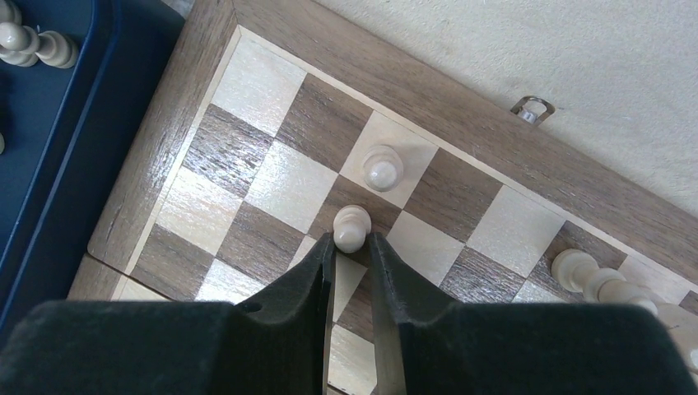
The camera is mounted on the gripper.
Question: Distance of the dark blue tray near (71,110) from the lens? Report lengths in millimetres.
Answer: 120 mm

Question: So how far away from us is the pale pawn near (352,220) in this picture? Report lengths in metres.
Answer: 0.145 m

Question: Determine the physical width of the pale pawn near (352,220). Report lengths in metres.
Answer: 0.016 m

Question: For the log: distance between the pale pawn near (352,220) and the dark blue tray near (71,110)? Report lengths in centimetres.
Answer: 10.6 cm

